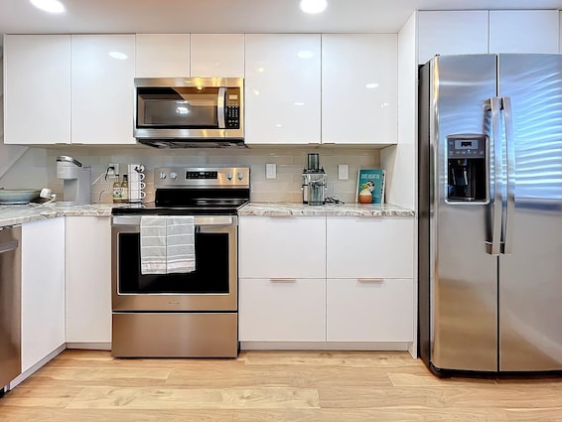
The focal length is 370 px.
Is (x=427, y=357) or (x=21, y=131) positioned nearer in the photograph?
(x=427, y=357)

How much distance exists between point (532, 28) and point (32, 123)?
10.4ft

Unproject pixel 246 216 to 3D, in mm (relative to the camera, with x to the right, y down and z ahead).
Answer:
(-202, 35, 2189)

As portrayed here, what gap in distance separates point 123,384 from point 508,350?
202cm

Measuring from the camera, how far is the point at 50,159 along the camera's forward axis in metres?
2.88

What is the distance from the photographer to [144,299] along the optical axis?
219 centimetres

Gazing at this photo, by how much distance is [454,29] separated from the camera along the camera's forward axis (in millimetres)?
2104

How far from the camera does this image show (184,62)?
2438mm

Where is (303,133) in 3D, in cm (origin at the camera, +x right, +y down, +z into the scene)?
(15, -52, 245)

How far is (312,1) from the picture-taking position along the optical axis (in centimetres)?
200

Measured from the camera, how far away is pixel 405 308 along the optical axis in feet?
7.22

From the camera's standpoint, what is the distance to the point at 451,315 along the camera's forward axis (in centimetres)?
195

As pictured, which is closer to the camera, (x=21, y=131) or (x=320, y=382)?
(x=320, y=382)

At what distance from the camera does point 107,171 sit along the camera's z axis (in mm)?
2813

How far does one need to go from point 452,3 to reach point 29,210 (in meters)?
2.68

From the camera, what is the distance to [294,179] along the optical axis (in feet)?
9.30

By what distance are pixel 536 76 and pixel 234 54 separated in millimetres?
1746

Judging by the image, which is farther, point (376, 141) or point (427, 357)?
point (376, 141)

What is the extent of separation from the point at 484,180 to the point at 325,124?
1.02 meters

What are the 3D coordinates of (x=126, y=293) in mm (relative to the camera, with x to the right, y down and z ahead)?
(-910, 486, 2197)

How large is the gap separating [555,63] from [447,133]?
0.66 metres
